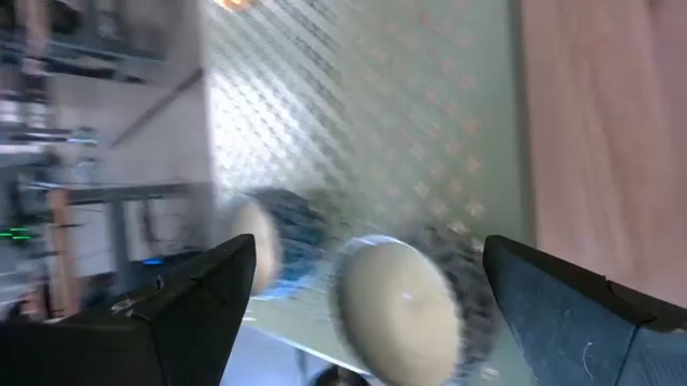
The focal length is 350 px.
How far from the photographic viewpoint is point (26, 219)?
2.79 metres

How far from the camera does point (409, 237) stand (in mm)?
155

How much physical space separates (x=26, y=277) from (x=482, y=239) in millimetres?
3398

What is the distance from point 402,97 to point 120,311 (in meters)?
0.13

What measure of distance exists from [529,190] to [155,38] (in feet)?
12.07

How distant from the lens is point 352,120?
17.4 centimetres

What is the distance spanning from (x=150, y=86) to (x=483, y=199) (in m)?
3.72

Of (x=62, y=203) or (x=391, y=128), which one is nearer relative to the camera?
(x=391, y=128)

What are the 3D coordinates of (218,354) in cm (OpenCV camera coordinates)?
(-2.9, 3.5, 7.7)

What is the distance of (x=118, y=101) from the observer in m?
3.78

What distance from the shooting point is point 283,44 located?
20.8 cm

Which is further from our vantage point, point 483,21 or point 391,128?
point 391,128

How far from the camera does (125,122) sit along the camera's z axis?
12.106ft

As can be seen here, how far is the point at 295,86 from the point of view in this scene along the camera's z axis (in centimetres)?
20.4

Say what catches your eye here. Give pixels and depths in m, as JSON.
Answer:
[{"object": "candle", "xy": [397, 312], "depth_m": 0.122}]

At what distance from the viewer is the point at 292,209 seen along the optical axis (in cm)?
18.5

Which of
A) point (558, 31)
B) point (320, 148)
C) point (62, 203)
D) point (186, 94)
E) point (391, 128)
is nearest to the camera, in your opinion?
point (391, 128)

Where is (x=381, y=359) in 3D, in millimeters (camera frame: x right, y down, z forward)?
(13, 60, 127)
